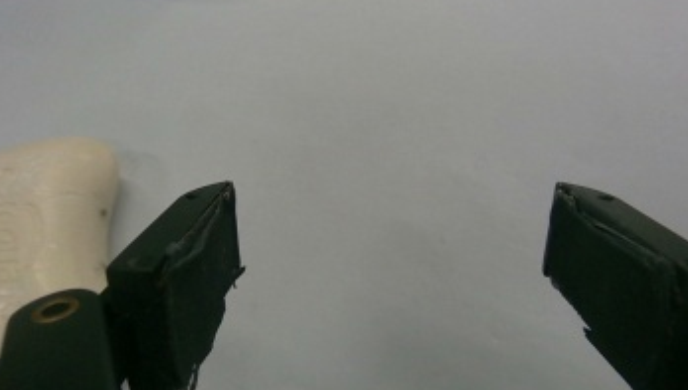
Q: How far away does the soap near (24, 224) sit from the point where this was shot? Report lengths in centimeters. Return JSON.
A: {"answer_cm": 13.4}
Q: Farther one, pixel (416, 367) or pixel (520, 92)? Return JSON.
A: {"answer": "pixel (520, 92)"}
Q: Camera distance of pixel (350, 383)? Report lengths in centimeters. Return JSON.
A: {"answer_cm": 14.5}
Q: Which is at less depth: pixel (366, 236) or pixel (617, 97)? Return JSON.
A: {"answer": "pixel (366, 236)"}
